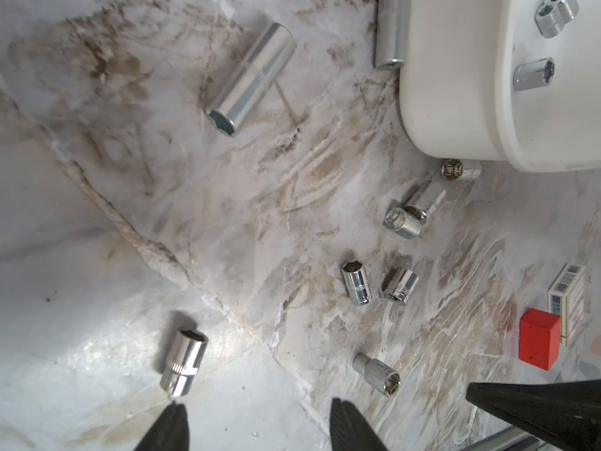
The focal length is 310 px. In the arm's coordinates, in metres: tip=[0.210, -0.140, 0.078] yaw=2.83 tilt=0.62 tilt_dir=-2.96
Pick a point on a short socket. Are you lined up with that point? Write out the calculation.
Short socket: pixel (184, 361)
Going straight down, the gripper lands at: (197, 342)
Offset right in the picture ≈ -0.006 m
Offset up in the picture ≈ -0.007 m
Picture right, in the arm's axes = (cos(yaw), sin(yaw)) = (cos(2.83), sin(2.83)) = (-0.952, 0.307)
Picture up, in the arm's axes = (-sin(yaw), cos(yaw)) = (-0.307, -0.952)
Move = offset right * picture right + offset up * picture up = -0.006 * (-0.952, 0.307) + (-0.007) * (-0.307, -0.952) = (0.008, 0.005) m
New position = tip + move = (0.210, -0.140) + (0.008, 0.005) = (0.218, -0.135) m
Length of the move = sqrt(0.008^2 + 0.005^2) = 0.009 m
Lined up (within 0.02 m)? 0.009 < 0.02, so yes
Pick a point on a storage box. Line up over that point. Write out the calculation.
Storage box: pixel (456, 97)
Going straight down, the gripper lands at: (197, 342)
Offset right in the picture ≈ 0.131 m
Offset up in the picture ≈ 0.105 m
Picture right, in the arm's axes = (cos(yaw), sin(yaw)) = (cos(2.83), sin(2.83)) = (-0.952, 0.307)
Picture up, in the arm's axes = (-sin(yaw), cos(yaw)) = (-0.307, -0.952)
Move = offset right * picture right + offset up * picture up = 0.131 * (-0.952, 0.307) + 0.105 * (-0.307, -0.952) = (-0.157, -0.060) m
New position = tip + move = (0.210, -0.140) + (-0.157, -0.060) = (0.053, -0.200) m
Length of the move = sqrt((-0.157)^2 + (-0.060)^2) = 0.168 m
Already lined up (within 0.02 m)? 0.168 >= 0.02, so no
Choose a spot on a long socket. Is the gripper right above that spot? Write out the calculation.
Long socket: pixel (392, 16)
Going straight down, the gripper lands at: (197, 342)
Offset right in the picture ≈ 0.116 m
Offset up in the picture ≈ 0.148 m
Picture right, in the arm's axes = (cos(yaw), sin(yaw)) = (cos(2.83), sin(2.83)) = (-0.952, 0.307)
Picture up, in the arm's axes = (-sin(yaw), cos(yaw)) = (-0.307, -0.952)
Move = offset right * picture right + offset up * picture up = 0.116 * (-0.952, 0.307) + 0.148 * (-0.307, -0.952) = (-0.156, -0.105) m
New position = tip + move = (0.210, -0.140) + (-0.156, -0.105) = (0.054, -0.245) m
Length of the move = sqrt((-0.156)^2 + (-0.105)^2) = 0.188 m
Lined up (within 0.02 m)? 0.188 >= 0.02, so no
